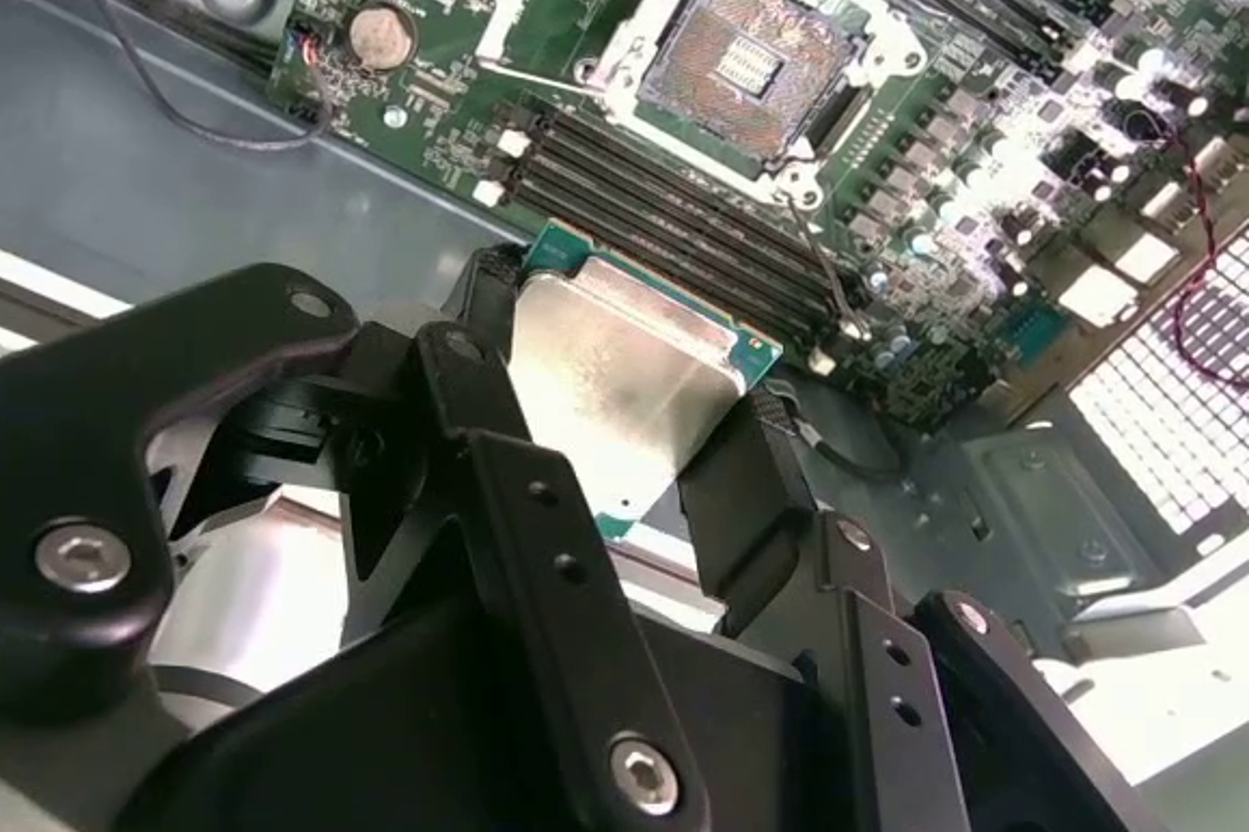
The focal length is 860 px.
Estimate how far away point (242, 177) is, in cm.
26.0
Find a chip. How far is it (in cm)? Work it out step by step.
Pixel: (747, 63)
Edges: (676, 22), (818, 107)
Apparent span = sqrt((818 - 676)^2 + (107 - 22)^2) = 165 px
True span: about 5.8 cm
Depth = focal length * true span / apparent span = 860 * 5.8 / 165 = 30.2 cm
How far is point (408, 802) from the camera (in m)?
0.06
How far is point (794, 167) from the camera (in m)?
0.30
